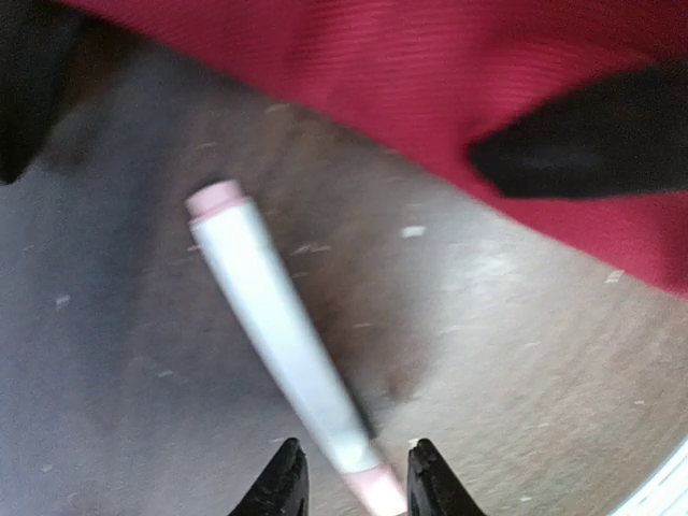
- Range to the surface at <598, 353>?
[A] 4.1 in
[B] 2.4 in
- [A]
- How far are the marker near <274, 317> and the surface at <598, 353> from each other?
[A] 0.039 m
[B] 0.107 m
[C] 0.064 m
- [B]
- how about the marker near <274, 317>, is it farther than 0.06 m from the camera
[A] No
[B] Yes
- [B]
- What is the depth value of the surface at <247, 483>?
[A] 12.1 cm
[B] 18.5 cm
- [A]
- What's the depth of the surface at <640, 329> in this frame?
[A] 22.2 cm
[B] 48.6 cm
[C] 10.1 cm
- [C]
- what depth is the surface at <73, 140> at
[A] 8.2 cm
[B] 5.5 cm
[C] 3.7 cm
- [A]
